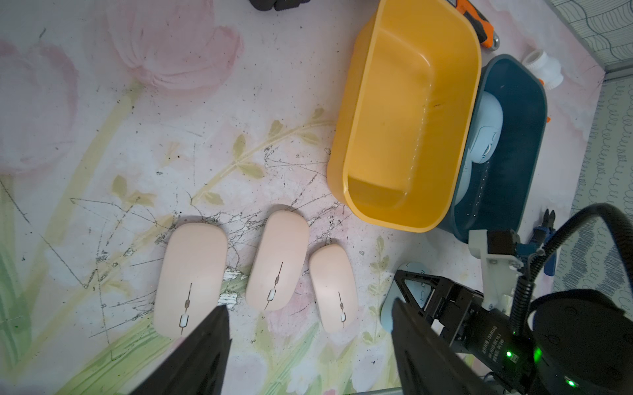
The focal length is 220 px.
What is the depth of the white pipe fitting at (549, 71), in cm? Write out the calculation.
Actual size ~ 7.5 cm
Edge pixels: (531, 52), (560, 84)
Apparent size = sqrt((560 - 531)**2 + (84 - 52)**2) = 43 px
Distance from the camera = focal length * actual size / apparent size = 220 * 7.5 / 43 = 38.4 cm
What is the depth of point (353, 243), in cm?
31.1
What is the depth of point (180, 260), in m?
0.212
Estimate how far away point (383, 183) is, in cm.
31.5
